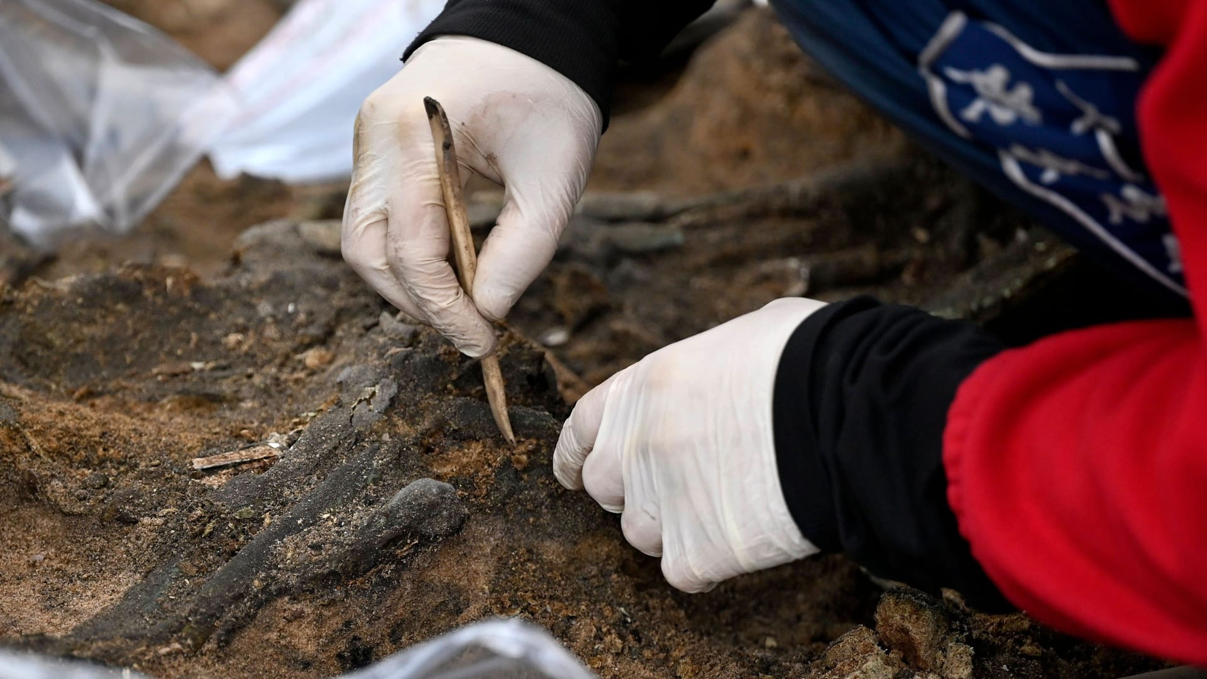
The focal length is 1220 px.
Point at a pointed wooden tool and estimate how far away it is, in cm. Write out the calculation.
Pixel: (465, 249)
Endpoints: (429, 97), (508, 442)
Apparent span = sqrt((508 - 429)^2 + (442 - 97)^2) = 354 px
True span ≈ 12.9 cm
Depth = focal length * true span / apparent span = 1220 * 12.9 / 354 = 44.5 cm
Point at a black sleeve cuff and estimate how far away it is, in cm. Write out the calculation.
Pixel: (879, 440)
Endpoints: (850, 300), (908, 583)
Apparent span = sqrt((908 - 850)^2 + (583 - 300)^2) = 289 px
True span ≈ 8.8 cm
Depth = focal length * true span / apparent span = 1220 * 8.8 / 289 = 37.1 cm
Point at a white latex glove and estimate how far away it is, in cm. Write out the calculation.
Pixel: (489, 143)
Endpoints: (414, 314), (515, 53)
Apparent span = sqrt((515 - 414)^2 + (314 - 53)^2) = 280 px
True span ≈ 10.8 cm
Depth = focal length * true span / apparent span = 1220 * 10.8 / 280 = 47.1 cm
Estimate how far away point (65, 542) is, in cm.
42.6
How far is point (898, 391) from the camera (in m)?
0.371
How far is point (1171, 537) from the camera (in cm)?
31.3
